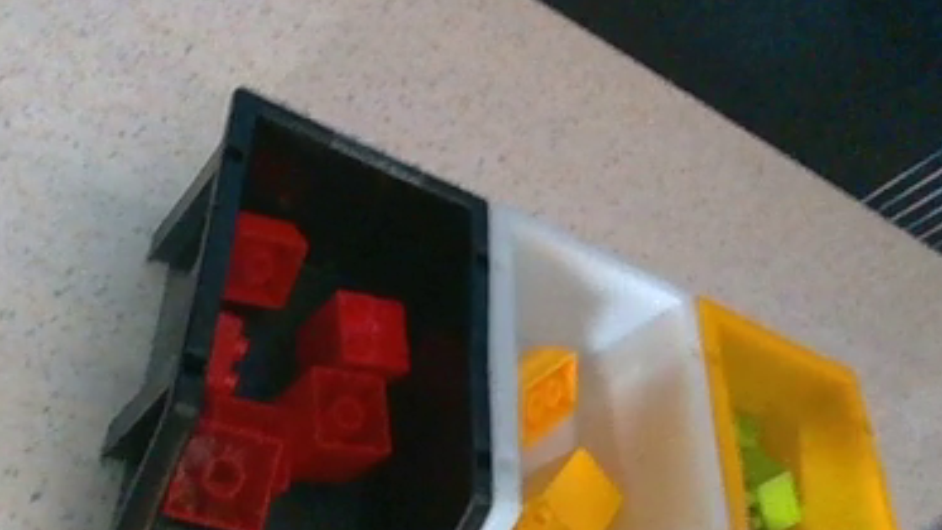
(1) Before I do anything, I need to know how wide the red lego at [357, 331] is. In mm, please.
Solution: About 44 mm.
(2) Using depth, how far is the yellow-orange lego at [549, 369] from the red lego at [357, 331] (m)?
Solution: About 0.106 m.
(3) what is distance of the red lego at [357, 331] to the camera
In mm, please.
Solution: About 399 mm.
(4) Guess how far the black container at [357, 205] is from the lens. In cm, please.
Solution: About 41.6 cm.
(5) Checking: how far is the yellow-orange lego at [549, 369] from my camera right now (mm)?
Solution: About 455 mm.
